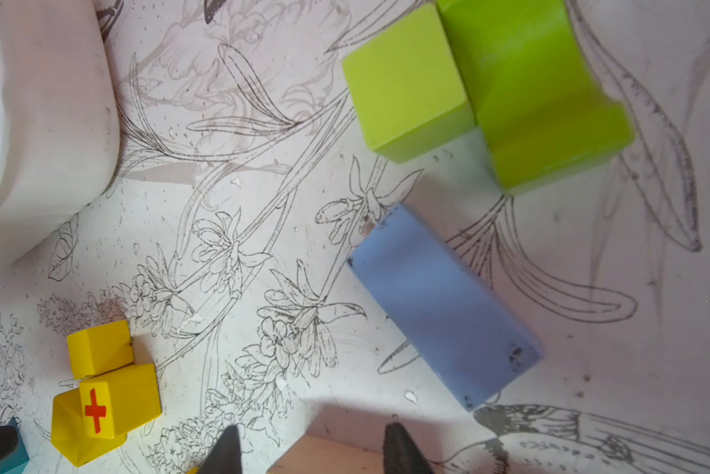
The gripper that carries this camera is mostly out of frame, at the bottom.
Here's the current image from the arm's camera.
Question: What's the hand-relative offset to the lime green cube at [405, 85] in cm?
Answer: 2.6 centimeters right; 8.0 centimeters up; 4.8 centimeters forward.

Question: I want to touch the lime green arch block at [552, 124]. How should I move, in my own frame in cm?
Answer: 6.0 centimeters right; 7.3 centimeters up; 2.9 centimeters forward.

